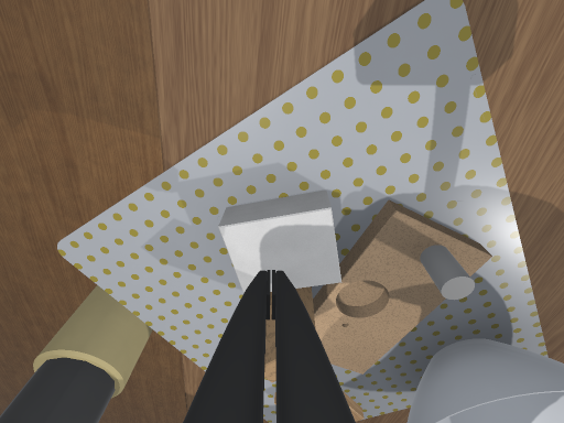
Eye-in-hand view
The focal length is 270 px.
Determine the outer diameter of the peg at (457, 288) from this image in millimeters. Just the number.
20

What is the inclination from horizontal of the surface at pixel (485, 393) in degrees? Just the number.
73

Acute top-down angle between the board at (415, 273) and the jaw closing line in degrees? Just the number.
66

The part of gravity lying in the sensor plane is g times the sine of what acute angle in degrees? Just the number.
29

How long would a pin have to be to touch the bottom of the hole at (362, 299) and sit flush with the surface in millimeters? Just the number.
12

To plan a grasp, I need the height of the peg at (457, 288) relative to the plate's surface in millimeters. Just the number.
32

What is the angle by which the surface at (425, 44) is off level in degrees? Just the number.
0

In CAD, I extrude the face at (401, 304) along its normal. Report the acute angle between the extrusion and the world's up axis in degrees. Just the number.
0

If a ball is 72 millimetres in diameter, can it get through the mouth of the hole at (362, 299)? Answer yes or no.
no

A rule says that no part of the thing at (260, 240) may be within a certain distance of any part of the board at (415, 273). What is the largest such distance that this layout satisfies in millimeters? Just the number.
5

